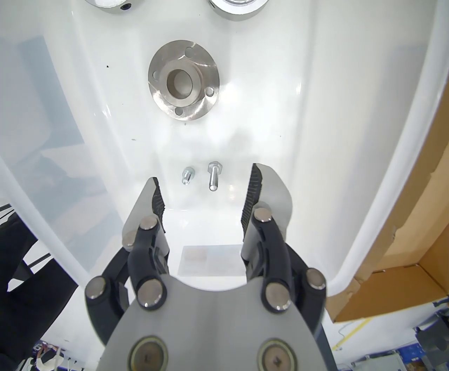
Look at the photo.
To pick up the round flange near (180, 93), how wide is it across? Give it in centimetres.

Around 5 cm.

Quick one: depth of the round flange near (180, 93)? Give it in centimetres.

Around 14 cm.

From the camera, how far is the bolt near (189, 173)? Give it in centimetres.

Around 17 cm.

